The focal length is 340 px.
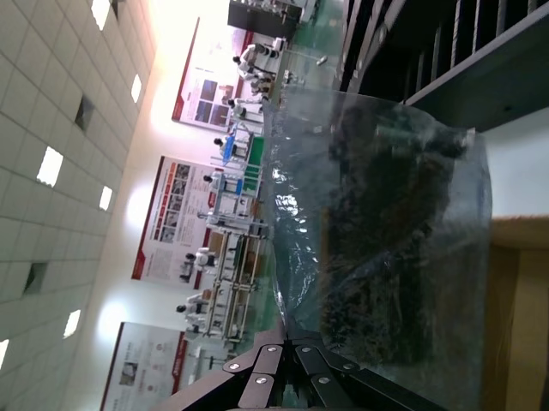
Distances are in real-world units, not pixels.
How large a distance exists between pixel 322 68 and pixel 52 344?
6868 mm

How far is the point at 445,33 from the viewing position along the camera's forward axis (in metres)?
0.495

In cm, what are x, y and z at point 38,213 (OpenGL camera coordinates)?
(-343.8, -14.0, -489.6)

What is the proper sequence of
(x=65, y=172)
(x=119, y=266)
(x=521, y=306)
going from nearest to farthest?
(x=521, y=306)
(x=65, y=172)
(x=119, y=266)

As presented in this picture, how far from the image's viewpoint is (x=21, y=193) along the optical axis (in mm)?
4394

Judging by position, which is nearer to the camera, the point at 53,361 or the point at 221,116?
the point at 53,361

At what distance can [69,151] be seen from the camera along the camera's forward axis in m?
5.355

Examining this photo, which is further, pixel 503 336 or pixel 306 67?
pixel 306 67

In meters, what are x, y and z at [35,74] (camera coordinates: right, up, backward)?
(-2.933, 1.615, -4.126)

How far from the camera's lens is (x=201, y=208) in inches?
303.71

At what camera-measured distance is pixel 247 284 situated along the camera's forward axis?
20.957 ft

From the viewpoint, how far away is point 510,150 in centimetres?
49.6

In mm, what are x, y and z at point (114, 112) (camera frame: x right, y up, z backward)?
(-3146, 1829, -6675)

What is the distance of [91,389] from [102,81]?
6411 mm

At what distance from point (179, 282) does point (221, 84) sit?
4.741 meters

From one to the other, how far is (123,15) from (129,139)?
267.4 centimetres

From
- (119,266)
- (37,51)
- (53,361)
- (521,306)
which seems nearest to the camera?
(521,306)

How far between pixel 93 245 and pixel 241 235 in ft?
10.863

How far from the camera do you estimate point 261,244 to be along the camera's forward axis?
646.9 centimetres

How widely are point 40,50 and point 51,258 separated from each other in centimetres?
324.7

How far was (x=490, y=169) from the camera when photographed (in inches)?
20.68

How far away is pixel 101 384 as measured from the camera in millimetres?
7277

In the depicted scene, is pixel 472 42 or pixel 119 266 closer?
pixel 472 42
